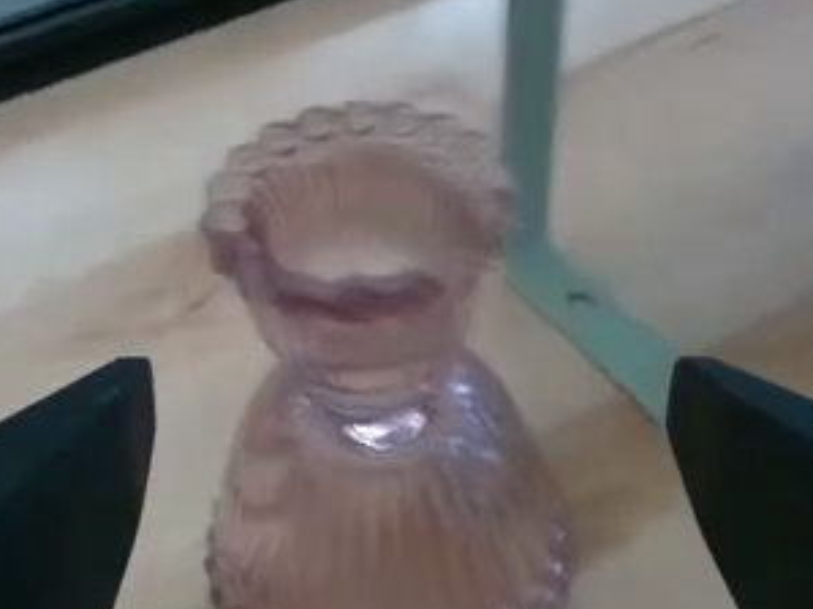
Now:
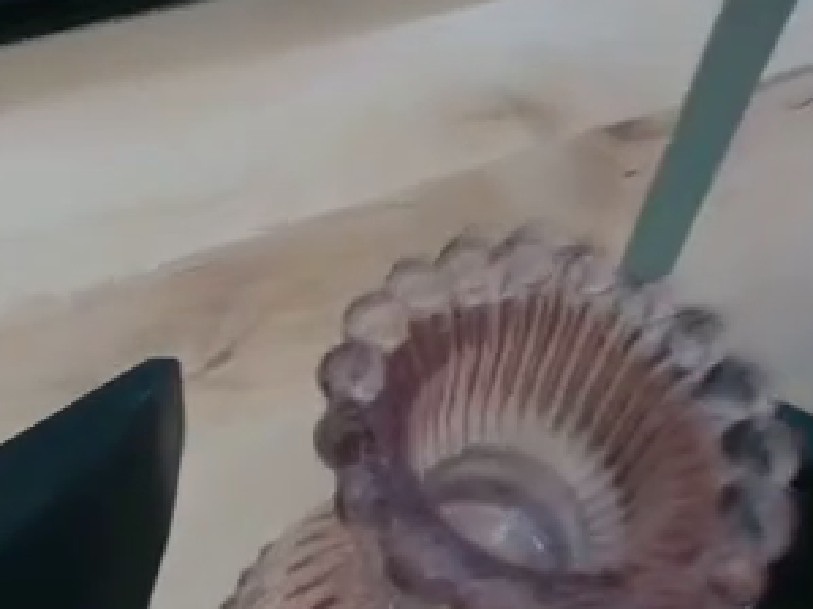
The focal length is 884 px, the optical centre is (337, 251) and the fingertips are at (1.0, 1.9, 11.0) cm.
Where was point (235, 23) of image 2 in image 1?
[198, 54]
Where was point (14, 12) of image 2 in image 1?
[17, 71]
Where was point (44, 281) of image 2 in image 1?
[52, 266]
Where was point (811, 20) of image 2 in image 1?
out of view
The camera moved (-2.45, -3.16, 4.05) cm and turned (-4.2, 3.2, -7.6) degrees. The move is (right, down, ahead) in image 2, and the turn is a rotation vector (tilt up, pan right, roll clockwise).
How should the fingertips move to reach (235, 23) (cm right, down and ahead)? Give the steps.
In image 1: (198, 54)
Lens distortion: small
Without the rotation = (198, 54) rotated by (4.2, -3.2, 7.6) degrees = (176, -38)
Parallax in y = -38 - 23 = -61 px
Pixels from centre = -38 - 251 = -289 px
Depth = (focal length * move down - pixels from centre * move ahead) / parallax = (884 * (-3.16) - (-289) * 4.05) / (-61) = (-2793.44 - (-1170.45)) / (-61) = -1622.99 / (-61) = 26.6 cm
Right of the camera = (x - centre x) * depth / focal length = (235 - 337) * 26.6 / 884 = -3.1 cm
Down from the camera = (y - centre y) * depth / focal length = (23 - 251) * 26.6 / 884 = -6.9 cm
Offset = (right, down, depth) - fingertips = (-3.1, -6.9, 26.6) - (1.0, 1.9, 11.0) = (-4.1, -8.8, 15.6) cm
Between the fingers? no
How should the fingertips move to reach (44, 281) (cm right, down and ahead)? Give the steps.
In image 1: (52, 266)
Lens distortion: small
Without the rotation = (52, 266) rotated by (4.2, -3.2, 7.6) degrees = (0, 159)
Parallax in y = 159 - 281 = -122 px
Pixels from centre = 159 - 251 = -92 px
Depth = (focal length * move down - pixels from centre * move ahead) / parallax = (884 * (-3.16) - (-92) * 4.05) / (-122) = (-2793.44 - (-372.6)) / (-122) = -2420.84 / (-122) = 19.8 cm
Right of the camera = (x - centre x) * depth / focal length = (44 - 337) * 19.8 / 884 = -6.6 cm
Down from the camera = (y - centre y) * depth / focal length = (281 - 251) * 19.8 / 884 = 0.7 cm
Offset = (right, down, depth) - fingertips = (-6.6, 0.7, 19.8) - (1.0, 1.9, 11.0) = (-7.6, -1.2, 8.8) cm
Between the fingers? no
